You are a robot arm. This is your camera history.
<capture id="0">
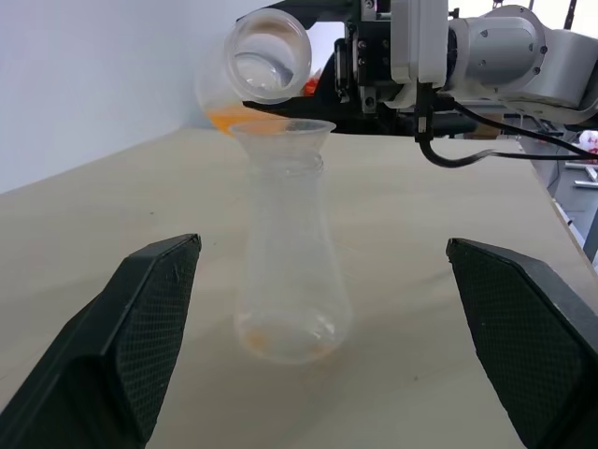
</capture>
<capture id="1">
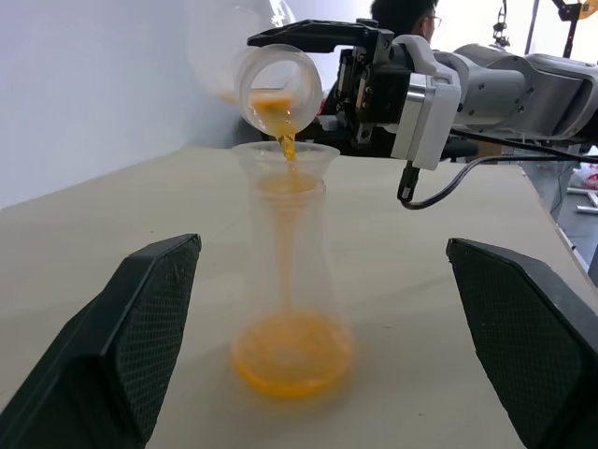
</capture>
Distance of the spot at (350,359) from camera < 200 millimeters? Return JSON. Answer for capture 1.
{"value": false}

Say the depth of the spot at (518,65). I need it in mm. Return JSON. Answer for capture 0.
{"value_mm": 266}

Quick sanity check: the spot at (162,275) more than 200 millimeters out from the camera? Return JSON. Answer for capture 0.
{"value": false}

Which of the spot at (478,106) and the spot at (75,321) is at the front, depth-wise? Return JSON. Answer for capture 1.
{"value": "spot at (75,321)"}

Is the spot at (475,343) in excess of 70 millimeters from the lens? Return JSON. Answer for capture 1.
{"value": true}

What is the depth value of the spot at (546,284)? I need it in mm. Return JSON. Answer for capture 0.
{"value_mm": 69}

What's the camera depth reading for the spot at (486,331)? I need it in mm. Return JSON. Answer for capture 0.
{"value_mm": 83}

